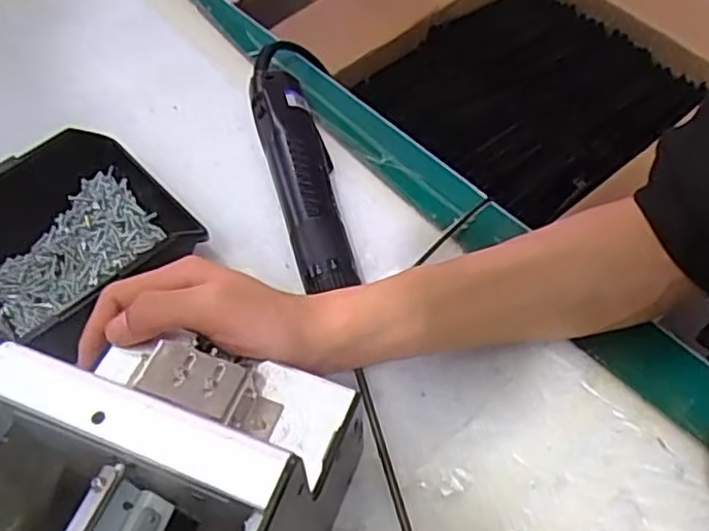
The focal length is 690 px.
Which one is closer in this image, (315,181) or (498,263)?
(498,263)

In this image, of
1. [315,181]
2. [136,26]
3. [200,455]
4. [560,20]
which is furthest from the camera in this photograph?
[560,20]

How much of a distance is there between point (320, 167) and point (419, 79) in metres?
0.671

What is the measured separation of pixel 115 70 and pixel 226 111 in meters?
0.101

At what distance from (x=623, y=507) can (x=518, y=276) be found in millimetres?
129

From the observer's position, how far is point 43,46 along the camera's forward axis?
1.798 ft

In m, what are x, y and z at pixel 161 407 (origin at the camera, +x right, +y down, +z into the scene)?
(-0.069, 0.051, 0.242)

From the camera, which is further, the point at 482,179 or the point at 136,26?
the point at 482,179

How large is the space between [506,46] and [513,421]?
2.730 feet

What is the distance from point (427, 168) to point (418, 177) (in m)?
0.012

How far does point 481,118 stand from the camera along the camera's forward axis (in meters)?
1.002

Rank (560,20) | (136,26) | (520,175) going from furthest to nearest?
1. (560,20)
2. (520,175)
3. (136,26)

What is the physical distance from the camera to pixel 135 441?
9.20 inches

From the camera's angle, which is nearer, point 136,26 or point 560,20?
point 136,26

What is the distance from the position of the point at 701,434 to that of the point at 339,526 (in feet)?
0.672

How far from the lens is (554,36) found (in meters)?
1.075

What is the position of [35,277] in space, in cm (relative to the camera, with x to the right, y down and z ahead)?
(-20.6, 0.8, 43.8)

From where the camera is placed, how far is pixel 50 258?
0.443m

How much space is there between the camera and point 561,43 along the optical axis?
106.5 centimetres

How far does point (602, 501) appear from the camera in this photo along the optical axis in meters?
0.355

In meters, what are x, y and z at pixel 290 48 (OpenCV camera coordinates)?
(-0.050, -0.170, 0.540)

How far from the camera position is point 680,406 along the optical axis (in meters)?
0.391

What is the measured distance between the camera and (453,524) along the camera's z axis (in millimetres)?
352
